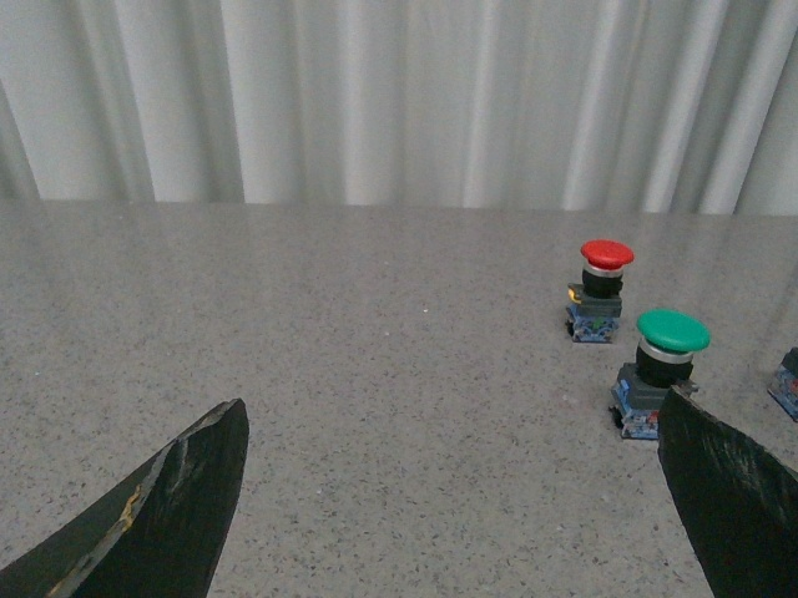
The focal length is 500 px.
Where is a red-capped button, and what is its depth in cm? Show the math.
Position in the image: (605, 254)
Endpoints: (582, 254), (632, 254)
Apparent size = 632 − 582 = 50 px
True size ≈ 3.5 cm
Distance = focal length × true size ÷ apparent size = 500 × 3.5 ÷ 50 = 35.0 cm
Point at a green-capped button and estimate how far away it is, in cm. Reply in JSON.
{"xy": [677, 333], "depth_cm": 28.1}
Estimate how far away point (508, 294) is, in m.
0.469
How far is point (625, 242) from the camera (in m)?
0.592
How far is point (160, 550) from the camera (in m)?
0.069
